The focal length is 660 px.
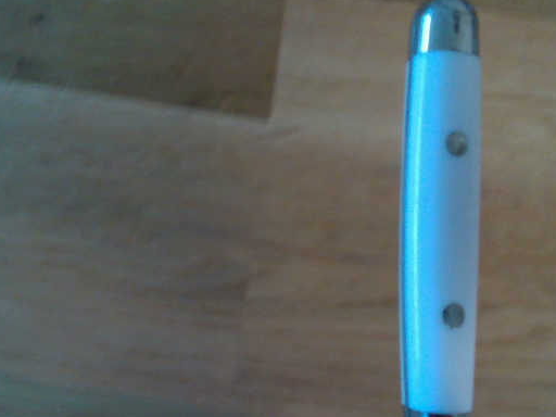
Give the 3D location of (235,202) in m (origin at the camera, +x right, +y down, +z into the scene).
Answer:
(-0.014, -0.002, 0.213)

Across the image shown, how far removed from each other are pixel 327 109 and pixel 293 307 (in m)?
0.066

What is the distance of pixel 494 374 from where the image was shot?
0.671ft

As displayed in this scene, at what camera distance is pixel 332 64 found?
0.218m

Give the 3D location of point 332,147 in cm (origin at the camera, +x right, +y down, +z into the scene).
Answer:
(1.8, -2.0, 21.5)

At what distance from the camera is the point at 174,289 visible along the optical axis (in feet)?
0.693

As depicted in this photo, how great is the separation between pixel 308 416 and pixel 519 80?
125 millimetres

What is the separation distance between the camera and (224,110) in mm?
217

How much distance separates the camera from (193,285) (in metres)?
0.211

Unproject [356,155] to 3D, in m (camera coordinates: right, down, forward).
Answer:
(0.026, -0.017, 0.214)

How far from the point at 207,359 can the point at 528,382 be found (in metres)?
0.098

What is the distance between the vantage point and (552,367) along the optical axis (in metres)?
0.205

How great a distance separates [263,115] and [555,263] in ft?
0.337

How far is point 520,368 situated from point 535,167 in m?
0.062

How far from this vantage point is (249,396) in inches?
8.11

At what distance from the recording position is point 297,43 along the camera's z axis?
21.9 cm

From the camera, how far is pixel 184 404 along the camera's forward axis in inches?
8.12
